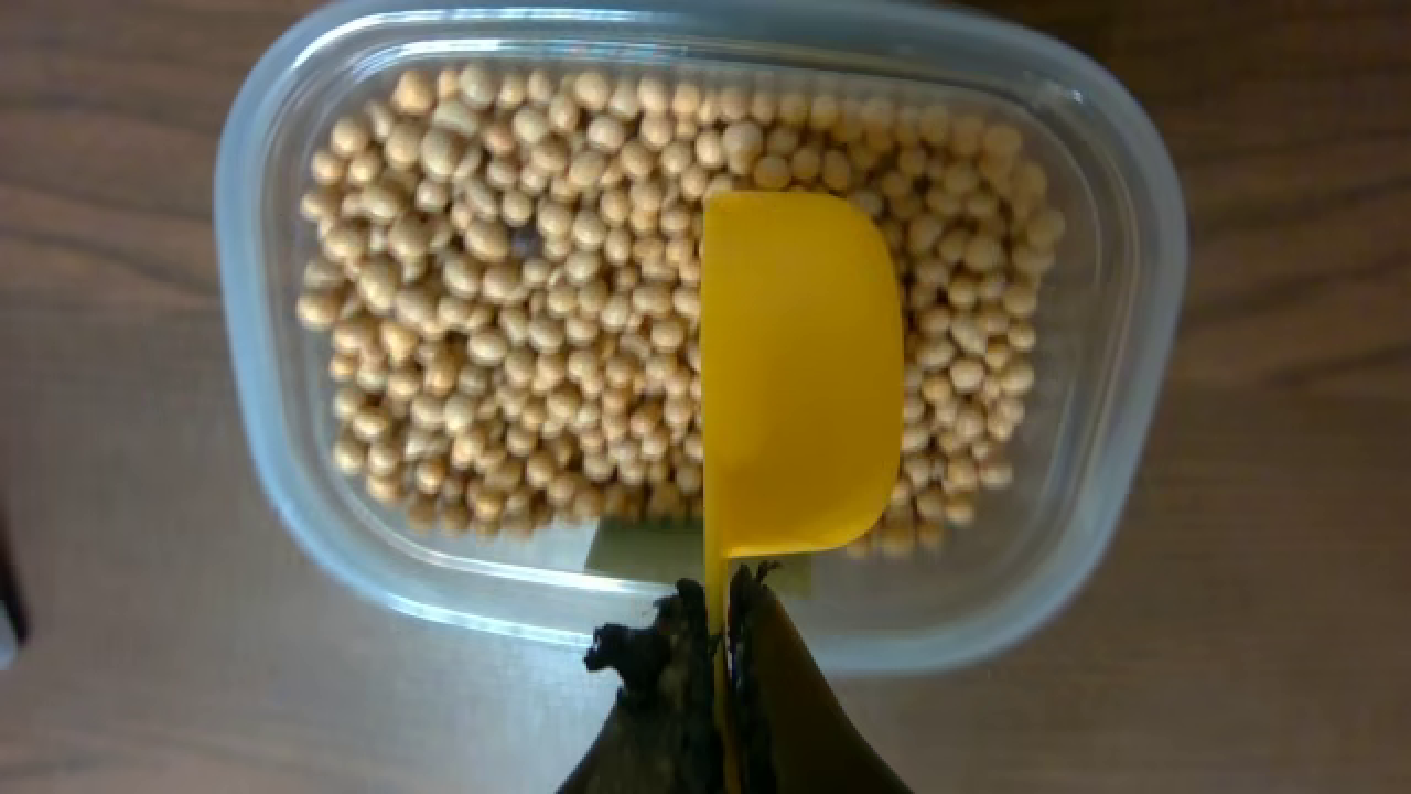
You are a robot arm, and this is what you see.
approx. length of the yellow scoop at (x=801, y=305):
0.054 meters
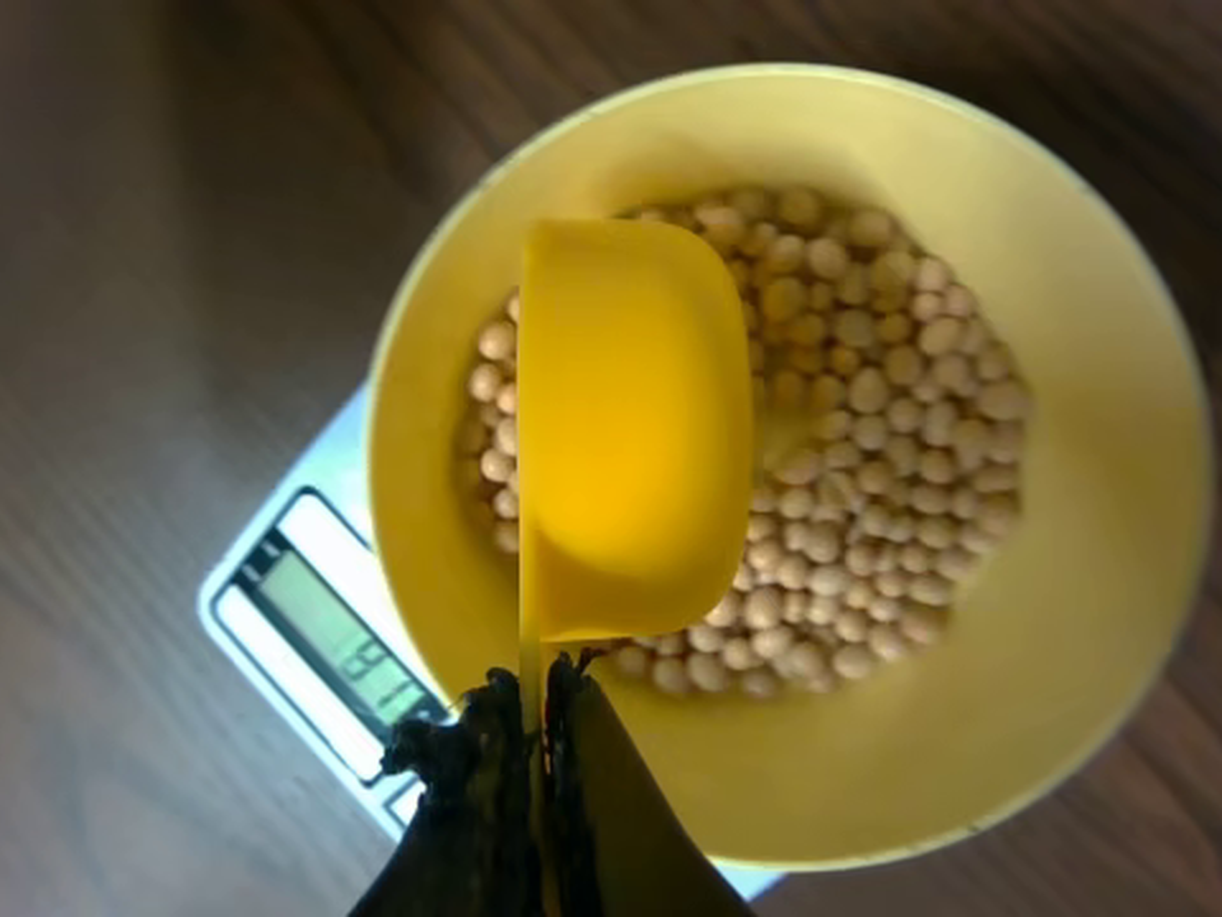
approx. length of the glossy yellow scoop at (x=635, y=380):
0.053 meters
